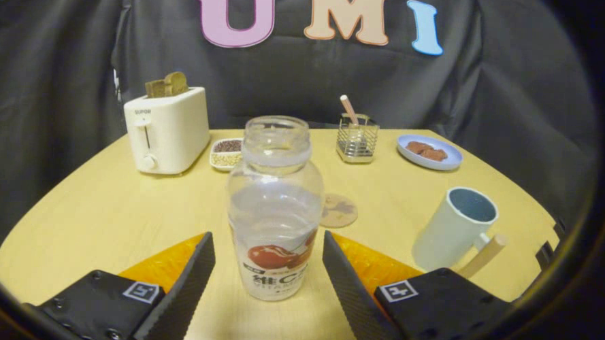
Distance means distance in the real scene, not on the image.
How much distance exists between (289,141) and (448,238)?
209 millimetres

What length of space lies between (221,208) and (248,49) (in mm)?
617

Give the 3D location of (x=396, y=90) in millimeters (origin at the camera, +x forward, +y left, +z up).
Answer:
(789, -387, 351)

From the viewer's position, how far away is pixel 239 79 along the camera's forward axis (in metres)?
0.684

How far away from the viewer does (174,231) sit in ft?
0.848

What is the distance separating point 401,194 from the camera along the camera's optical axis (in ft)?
1.265

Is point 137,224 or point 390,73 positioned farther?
point 390,73

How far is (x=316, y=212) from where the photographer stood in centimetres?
13.6

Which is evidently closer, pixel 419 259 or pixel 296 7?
pixel 419 259

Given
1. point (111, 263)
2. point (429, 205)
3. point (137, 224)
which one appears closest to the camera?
point (111, 263)

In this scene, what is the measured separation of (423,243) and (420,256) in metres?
0.020

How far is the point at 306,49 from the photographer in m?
0.661

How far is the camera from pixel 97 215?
9.46 inches

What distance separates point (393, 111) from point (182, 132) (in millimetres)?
779

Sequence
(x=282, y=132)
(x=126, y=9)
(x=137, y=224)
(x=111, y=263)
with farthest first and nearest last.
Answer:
(x=126, y=9)
(x=137, y=224)
(x=111, y=263)
(x=282, y=132)

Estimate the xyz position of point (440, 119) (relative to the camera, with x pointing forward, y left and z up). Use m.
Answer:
(0.872, -0.652, 0.248)

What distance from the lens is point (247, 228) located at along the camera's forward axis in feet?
0.415

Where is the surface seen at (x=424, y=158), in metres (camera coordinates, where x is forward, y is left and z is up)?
(0.472, -0.289, 0.023)

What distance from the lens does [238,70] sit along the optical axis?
2.183ft

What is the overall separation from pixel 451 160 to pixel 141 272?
2.070 ft

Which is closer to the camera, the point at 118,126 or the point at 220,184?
the point at 220,184

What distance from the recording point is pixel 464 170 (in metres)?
0.469

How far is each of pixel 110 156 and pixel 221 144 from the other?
31.9cm
